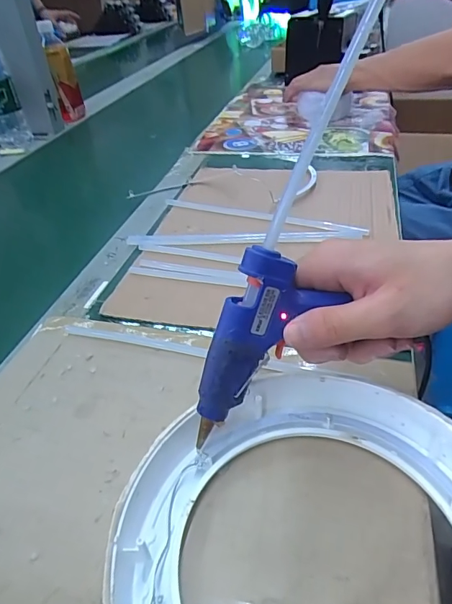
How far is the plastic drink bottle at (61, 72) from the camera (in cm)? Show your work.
Edge pixels: (46, 20), (75, 122)
Physical size ≈ 22.0 cm
Size in pixels = √((75 - 46)² + (122 - 20)²) = 106 px
Focal length ≈ 440 px
Depth = focal length · physical size / size in pixels = 440 · 22.0 / 106 = 91.3 cm
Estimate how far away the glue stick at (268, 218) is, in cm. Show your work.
Edge pixels: (168, 200), (368, 234)
Physical size ≈ 24.8 cm
Size in pixels = √((368 - 168)² + (234 - 200)²) = 203 px
Depth = focal length · physical size / size in pixels = 440 · 24.8 / 203 = 53.8 cm
